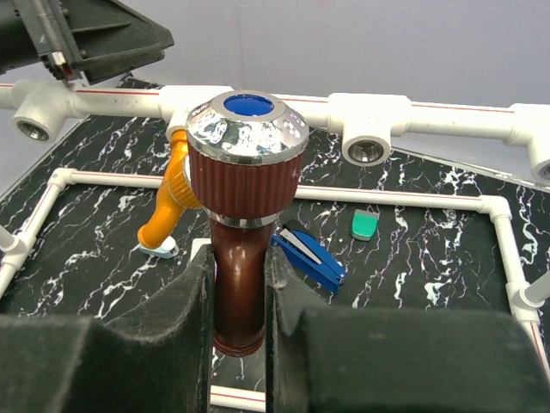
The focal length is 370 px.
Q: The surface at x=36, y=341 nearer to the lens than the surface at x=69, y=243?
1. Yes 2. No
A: 1. Yes
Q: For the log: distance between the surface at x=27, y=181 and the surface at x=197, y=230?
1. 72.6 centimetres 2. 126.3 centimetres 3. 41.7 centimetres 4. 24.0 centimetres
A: 3. 41.7 centimetres
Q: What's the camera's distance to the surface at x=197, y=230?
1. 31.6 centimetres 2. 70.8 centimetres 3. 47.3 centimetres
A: 2. 70.8 centimetres
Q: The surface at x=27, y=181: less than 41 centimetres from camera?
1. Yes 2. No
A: 2. No
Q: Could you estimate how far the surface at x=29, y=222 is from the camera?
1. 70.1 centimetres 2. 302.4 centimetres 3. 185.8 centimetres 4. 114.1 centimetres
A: 1. 70.1 centimetres
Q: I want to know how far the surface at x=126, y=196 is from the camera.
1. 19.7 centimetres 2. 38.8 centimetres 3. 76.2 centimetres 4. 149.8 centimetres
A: 3. 76.2 centimetres
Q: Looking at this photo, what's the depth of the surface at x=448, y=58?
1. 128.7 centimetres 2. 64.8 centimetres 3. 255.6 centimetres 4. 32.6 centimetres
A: 2. 64.8 centimetres
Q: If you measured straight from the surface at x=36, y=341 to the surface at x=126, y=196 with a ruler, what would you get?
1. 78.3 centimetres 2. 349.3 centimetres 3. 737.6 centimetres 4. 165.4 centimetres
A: 1. 78.3 centimetres
